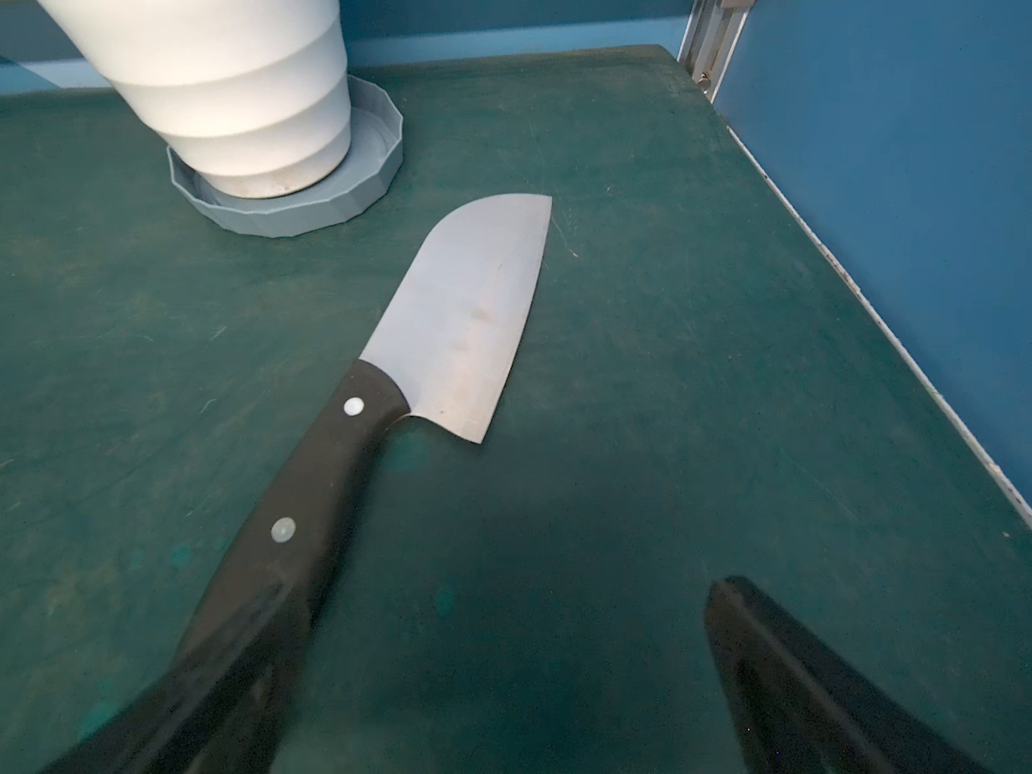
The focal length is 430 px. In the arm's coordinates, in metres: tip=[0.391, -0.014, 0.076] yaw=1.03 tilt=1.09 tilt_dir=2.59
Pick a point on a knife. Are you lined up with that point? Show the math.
Knife: at (430, 368)
Where the gripper would land if lowered straight down: (504, 660)
Offset right in the picture ≈ -0.034 m
Offset up in the picture ≈ 0.107 m
Picture right, in the arm's axes = (cos(yaw), sin(yaw)) = (cos(1.03), sin(1.03)) = (0.515, 0.857)
Picture up, in the arm's axes = (-sin(yaw), cos(yaw)) = (-0.857, 0.515)
Move = offset right × picture right + offset up × picture up = -0.034 × (0.515, 0.857) + 0.107 × (-0.857, 0.515) = (-0.109, 0.026) m
Target = tip + move = (0.391, -0.014) + (-0.109, 0.026) = (0.282, 0.012) m
Length of the move = √((-0.109)² + 0.026²) = 0.112 m
Lined up (within 0.02 m)? 0.112 ≥ 0.02, so no
